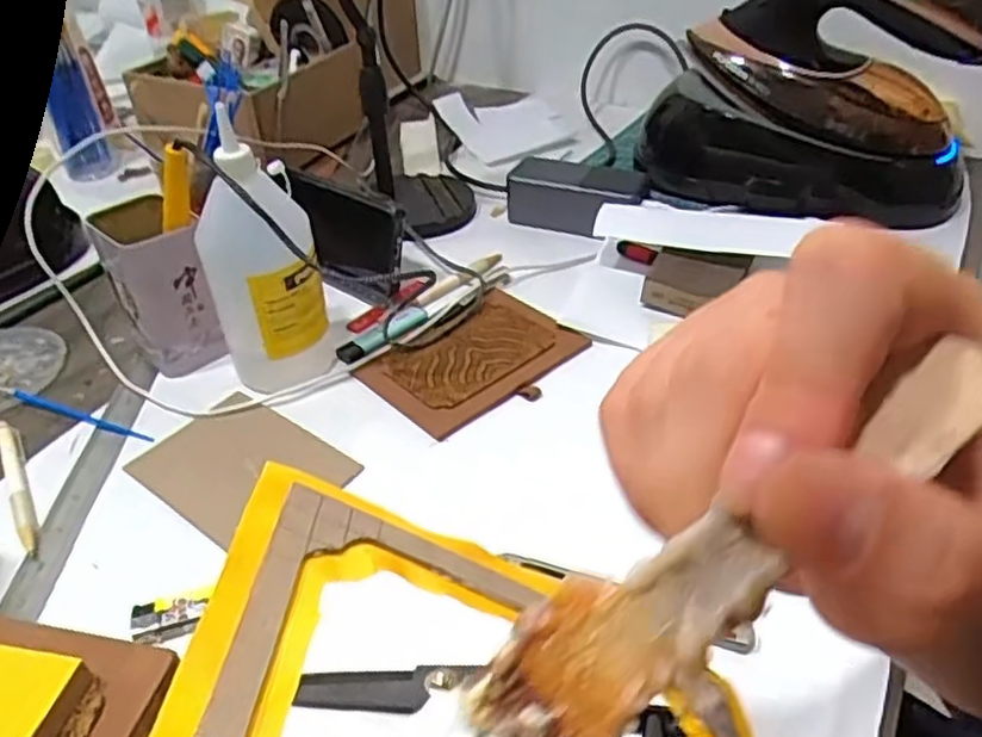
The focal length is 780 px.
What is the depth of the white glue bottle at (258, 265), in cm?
53.6
